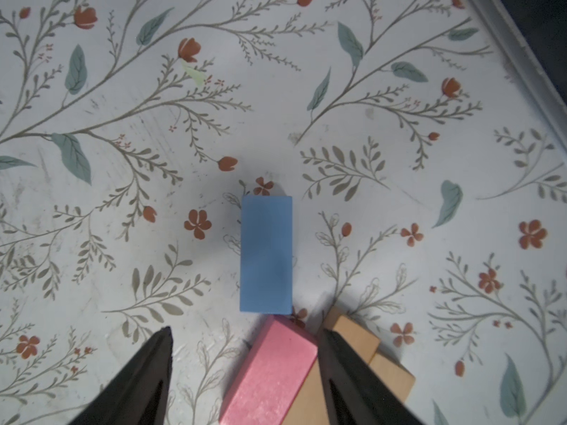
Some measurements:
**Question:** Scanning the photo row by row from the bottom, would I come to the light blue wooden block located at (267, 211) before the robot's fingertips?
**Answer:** No

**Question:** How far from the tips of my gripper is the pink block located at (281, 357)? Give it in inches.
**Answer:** 1.8 inches

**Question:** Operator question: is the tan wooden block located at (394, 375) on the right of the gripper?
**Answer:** Yes

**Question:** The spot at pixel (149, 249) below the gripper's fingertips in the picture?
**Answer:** No

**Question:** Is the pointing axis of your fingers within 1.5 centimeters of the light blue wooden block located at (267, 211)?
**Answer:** No

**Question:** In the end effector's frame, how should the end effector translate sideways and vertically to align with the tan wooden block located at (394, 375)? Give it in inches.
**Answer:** 3.0 inches to the right and 1.7 inches down

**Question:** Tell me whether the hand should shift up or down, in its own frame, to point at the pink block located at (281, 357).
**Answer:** Down

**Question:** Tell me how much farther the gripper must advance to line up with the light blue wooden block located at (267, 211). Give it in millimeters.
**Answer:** 56 millimeters

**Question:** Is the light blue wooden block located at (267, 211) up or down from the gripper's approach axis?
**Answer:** Up

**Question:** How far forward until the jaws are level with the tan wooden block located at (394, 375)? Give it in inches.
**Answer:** 0.6 inches

